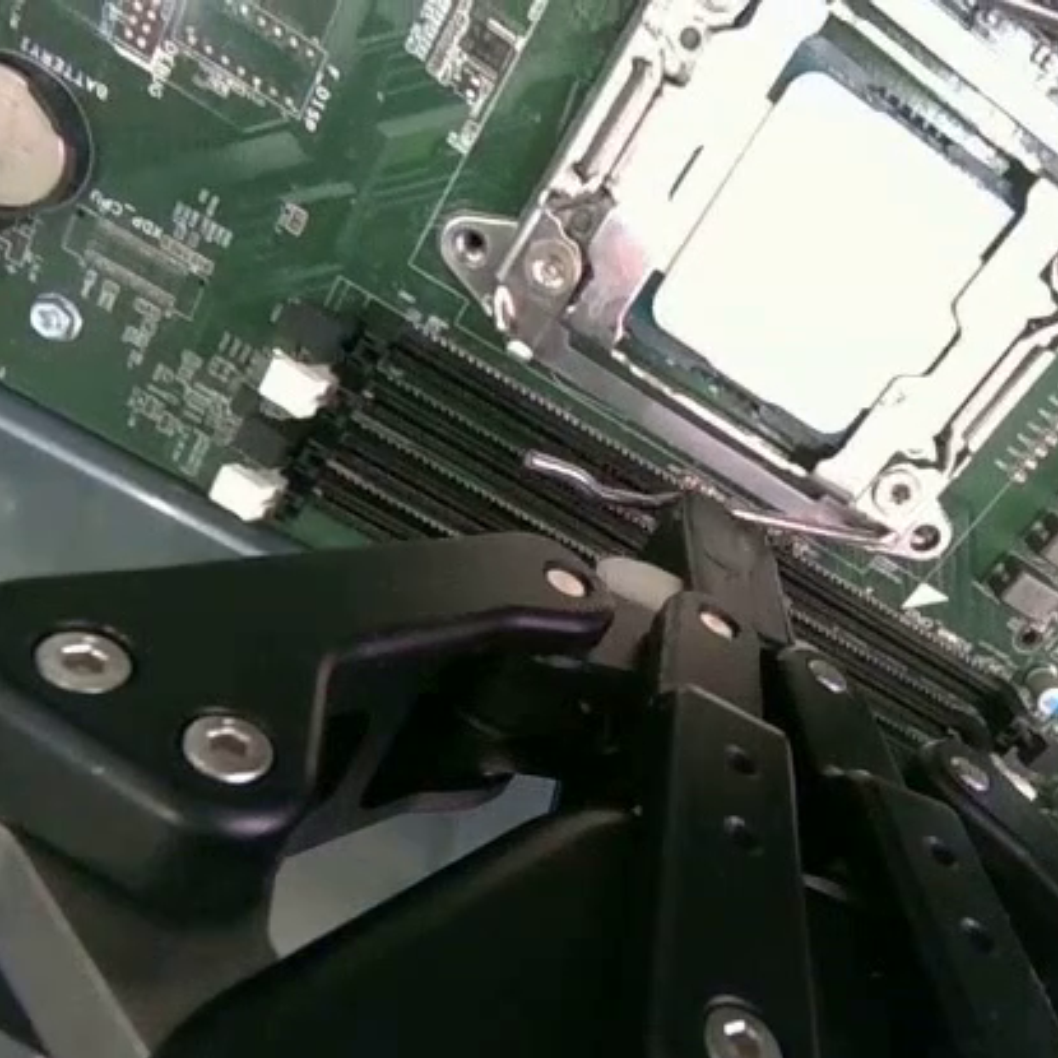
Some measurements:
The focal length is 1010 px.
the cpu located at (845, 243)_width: 0.04 meters
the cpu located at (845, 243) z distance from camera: 0.16 meters
